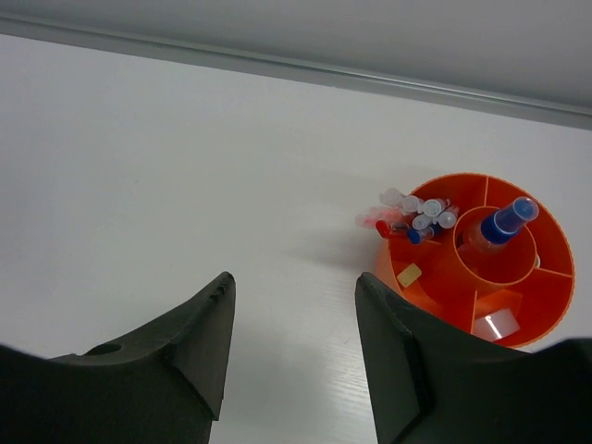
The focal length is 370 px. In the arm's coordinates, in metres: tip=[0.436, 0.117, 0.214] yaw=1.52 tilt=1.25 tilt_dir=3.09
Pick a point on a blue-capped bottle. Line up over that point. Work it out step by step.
Blue-capped bottle: pixel (486, 238)
Going straight down, the gripper lands at: (302, 341)
Error right in the image ≈ 0.138 m
Error up in the image ≈ 0.058 m
Image right, in the arm's axes = (cos(yaw), sin(yaw)) = (cos(1.52), sin(1.52)) = (0.051, 0.999)
Image up, in the arm's axes = (-sin(yaw), cos(yaw)) = (-0.999, 0.051)
Move = error right × image right + error up × image up = 0.138 × (0.051, 0.999) + 0.058 × (-0.999, 0.051) = (-0.051, 0.141) m
Target = tip + move = (0.436, 0.117) + (-0.051, 0.141) = (0.385, 0.258) m
Distance to move = √((-0.051)² + 0.141²) = 0.150 m
Lined up already (within 0.02 m)? 0.150 ≥ 0.02, so no
